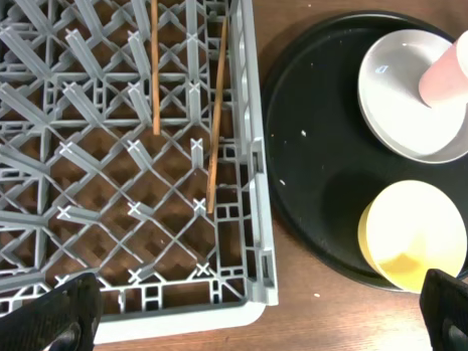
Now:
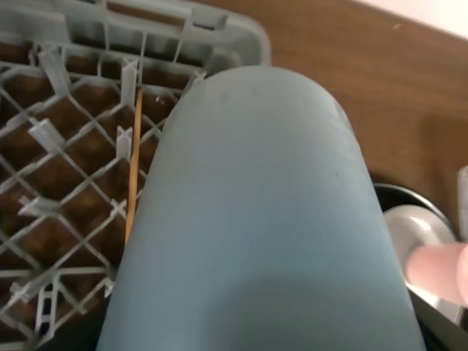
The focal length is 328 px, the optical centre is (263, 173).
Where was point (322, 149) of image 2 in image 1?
out of view
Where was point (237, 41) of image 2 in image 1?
out of view
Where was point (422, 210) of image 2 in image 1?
[428, 35]
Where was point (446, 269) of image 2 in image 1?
[447, 59]
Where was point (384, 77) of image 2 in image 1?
out of view
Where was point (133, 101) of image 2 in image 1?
out of view
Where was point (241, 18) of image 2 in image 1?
out of view
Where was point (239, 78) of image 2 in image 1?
out of view
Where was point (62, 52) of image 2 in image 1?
out of view
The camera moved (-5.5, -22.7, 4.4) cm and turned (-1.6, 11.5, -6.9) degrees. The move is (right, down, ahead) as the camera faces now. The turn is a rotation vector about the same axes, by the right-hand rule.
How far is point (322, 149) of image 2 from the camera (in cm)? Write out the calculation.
In image 1: out of view, so can't triangulate
Estimated depth ≈ 8.5 cm
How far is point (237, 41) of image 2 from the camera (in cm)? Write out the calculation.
In image 1: out of view, so can't triangulate
Estimated depth ≈ 29.2 cm
